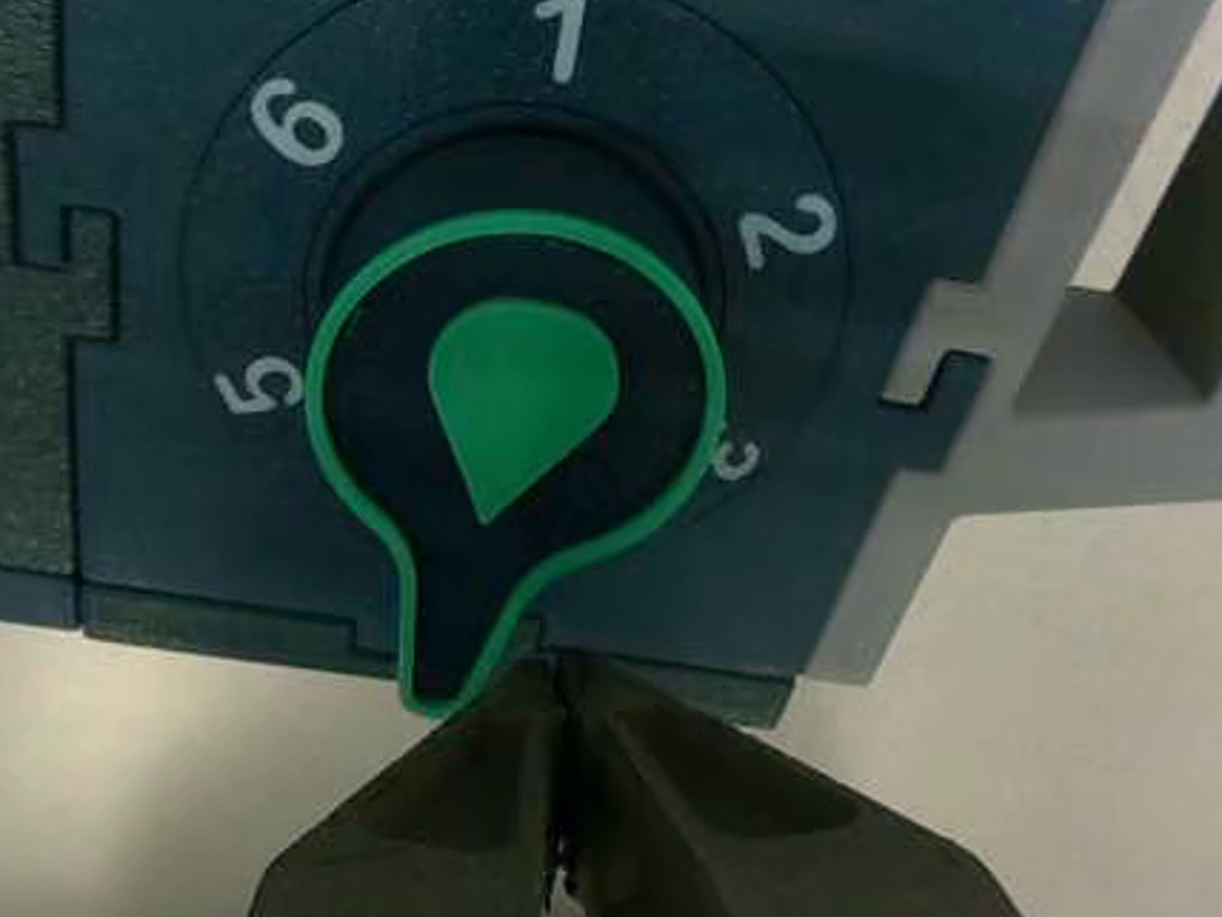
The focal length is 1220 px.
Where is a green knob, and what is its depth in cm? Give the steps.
Position in the image: (518, 409)
Endpoints: (368, 526), (663, 260)
Span in pixels = √((663 - 368)² + (526 - 260)²) = 397 px
True span ≈ 4.0 cm
Depth = focal length · true span / span in pixels = 1220 · 4.0 / 397 = 12.3 cm
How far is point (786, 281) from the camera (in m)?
0.133
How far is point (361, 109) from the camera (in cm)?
12.3
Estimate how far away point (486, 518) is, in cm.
12.6
